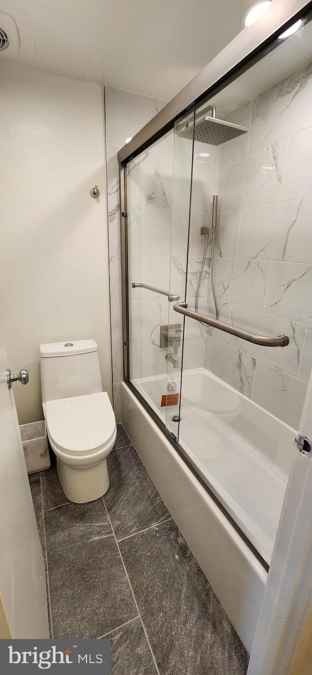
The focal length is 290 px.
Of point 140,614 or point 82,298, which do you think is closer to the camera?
point 140,614

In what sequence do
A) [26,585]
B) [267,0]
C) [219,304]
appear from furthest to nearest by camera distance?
[219,304]
[267,0]
[26,585]

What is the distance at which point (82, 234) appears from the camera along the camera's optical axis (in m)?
1.78

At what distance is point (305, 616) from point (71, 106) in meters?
2.25

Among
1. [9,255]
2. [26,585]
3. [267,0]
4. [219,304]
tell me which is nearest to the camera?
[26,585]

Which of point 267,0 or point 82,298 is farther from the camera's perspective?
point 82,298

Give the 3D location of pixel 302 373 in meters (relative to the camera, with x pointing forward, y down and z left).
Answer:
(1.45, 0.18, -0.74)

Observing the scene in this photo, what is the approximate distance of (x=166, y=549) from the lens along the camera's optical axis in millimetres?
1331

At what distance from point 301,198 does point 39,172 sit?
1393 millimetres

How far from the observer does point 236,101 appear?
1320 mm

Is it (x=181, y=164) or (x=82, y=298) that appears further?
(x=82, y=298)

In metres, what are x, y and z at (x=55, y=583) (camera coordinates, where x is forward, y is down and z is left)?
(1.20, 1.03, 0.42)

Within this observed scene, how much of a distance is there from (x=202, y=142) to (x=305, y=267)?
909 mm

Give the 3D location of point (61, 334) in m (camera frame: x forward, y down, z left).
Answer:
(1.87, -0.02, 0.62)

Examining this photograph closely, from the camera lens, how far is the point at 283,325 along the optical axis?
1.57m

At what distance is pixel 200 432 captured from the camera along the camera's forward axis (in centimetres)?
173

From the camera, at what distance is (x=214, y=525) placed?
1.11 metres

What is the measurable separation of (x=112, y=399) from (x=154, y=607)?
126 centimetres

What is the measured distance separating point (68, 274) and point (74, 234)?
0.24 metres

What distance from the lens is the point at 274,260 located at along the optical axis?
1604 millimetres

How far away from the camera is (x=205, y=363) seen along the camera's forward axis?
7.19 ft

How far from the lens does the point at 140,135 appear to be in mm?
1502

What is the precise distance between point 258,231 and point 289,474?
1.43m
